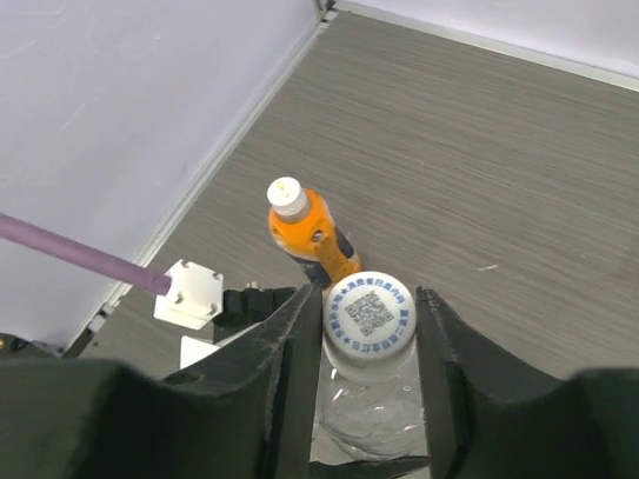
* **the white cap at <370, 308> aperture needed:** 2.6 centimeters.
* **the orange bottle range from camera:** 41.8 centimeters.
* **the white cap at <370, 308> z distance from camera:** 13.8 centimeters.
